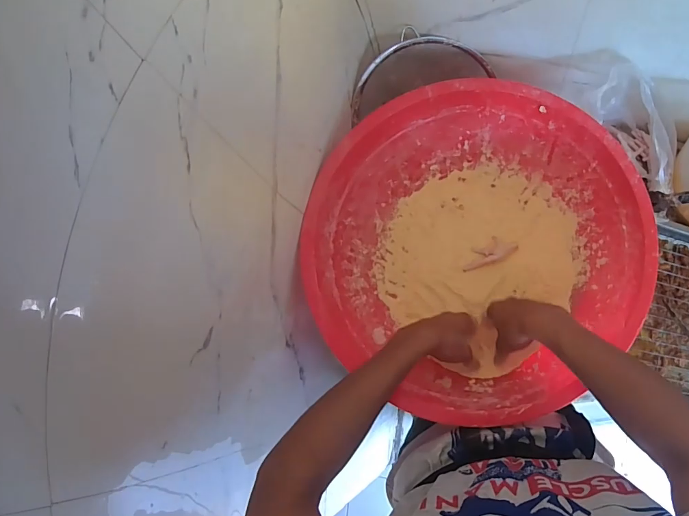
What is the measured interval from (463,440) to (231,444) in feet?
0.846

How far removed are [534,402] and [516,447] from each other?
0.195 ft

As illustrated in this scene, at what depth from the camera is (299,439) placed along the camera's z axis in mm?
363

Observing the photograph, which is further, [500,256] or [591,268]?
[500,256]

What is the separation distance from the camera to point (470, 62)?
575 mm

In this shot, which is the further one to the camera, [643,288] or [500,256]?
[500,256]

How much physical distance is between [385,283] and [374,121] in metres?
0.246

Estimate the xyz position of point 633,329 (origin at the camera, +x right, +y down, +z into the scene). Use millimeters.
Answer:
(322, 86, 390)

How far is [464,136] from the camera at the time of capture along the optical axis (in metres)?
0.603

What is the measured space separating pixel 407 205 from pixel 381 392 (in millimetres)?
335

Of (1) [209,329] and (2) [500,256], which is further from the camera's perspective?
(2) [500,256]

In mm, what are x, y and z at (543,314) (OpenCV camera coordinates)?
(214, 64, 418)

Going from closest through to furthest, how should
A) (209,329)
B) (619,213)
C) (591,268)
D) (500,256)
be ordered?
1. (209,329)
2. (619,213)
3. (591,268)
4. (500,256)

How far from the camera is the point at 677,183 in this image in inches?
19.63

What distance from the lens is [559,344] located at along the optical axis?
1.281 ft

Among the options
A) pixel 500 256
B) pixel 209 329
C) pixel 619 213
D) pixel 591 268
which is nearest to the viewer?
pixel 209 329

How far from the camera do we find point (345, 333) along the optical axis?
1.694ft

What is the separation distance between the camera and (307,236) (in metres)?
0.537

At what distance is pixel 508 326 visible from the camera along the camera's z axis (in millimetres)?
464

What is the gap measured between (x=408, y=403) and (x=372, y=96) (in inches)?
17.63

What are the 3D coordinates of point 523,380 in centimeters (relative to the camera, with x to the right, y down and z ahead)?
(22.6, 16.3, 49.7)

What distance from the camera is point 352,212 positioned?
0.605 meters

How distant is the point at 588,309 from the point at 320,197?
0.399m
